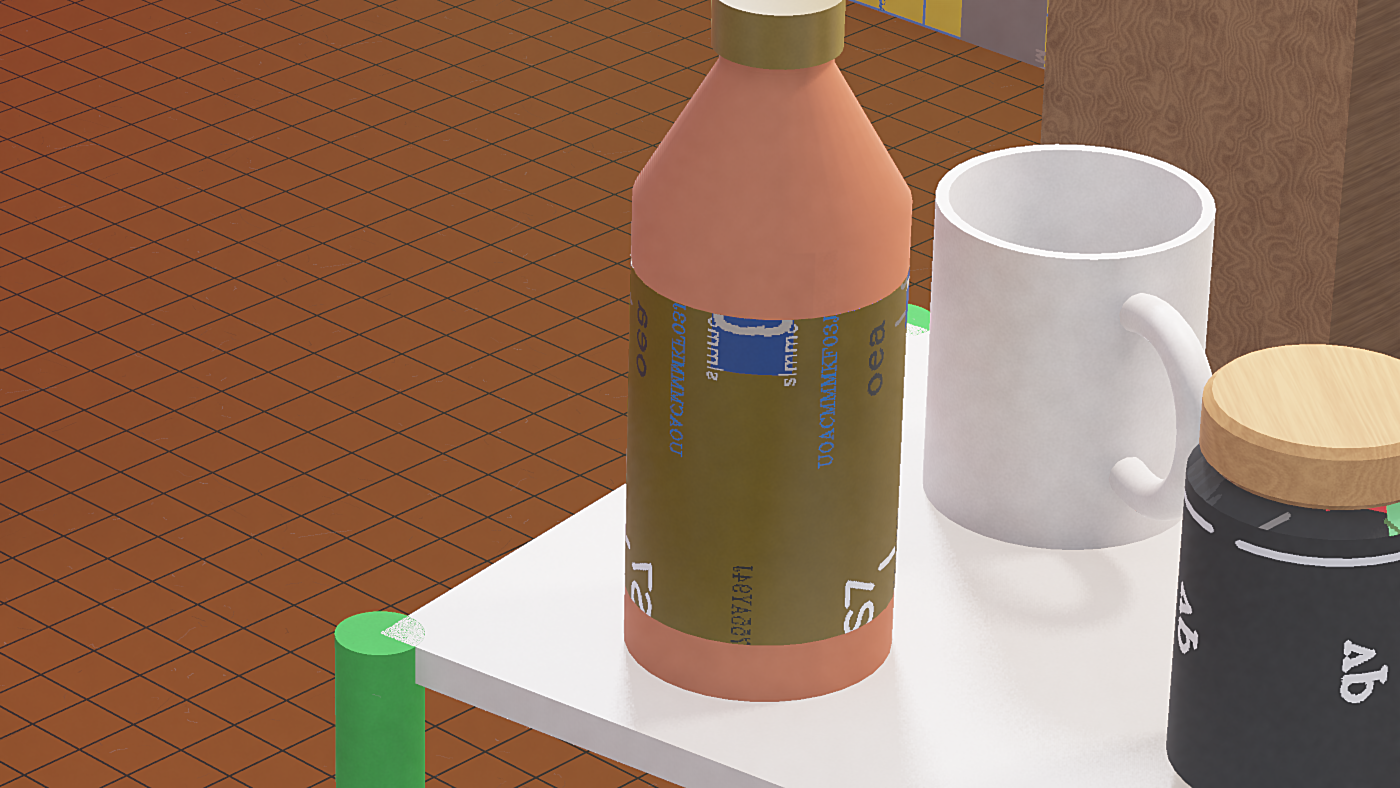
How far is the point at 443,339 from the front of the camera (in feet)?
14.65

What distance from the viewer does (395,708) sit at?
4.108 ft

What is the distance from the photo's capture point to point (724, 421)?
1199 millimetres

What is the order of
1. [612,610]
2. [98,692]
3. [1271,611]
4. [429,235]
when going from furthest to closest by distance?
1. [429,235]
2. [98,692]
3. [612,610]
4. [1271,611]

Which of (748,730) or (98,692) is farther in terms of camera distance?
(98,692)

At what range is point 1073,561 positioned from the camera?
1295 mm

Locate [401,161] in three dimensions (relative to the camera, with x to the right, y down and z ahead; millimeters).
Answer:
(-271, -211, 4796)

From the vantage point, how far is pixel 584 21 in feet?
16.75

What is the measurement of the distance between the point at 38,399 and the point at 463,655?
3138mm

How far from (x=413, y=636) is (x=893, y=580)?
115 mm

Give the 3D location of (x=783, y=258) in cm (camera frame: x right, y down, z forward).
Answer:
(1.9, -3.0, 117.9)

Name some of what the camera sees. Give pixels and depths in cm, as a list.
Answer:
- bottle (766, 372): 119.1 cm

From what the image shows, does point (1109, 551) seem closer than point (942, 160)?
Yes

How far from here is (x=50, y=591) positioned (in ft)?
13.29

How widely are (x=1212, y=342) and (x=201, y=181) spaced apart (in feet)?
6.30

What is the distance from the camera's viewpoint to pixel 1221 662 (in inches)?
45.94

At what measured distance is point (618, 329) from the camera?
14.733 feet

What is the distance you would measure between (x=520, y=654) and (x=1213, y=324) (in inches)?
69.37
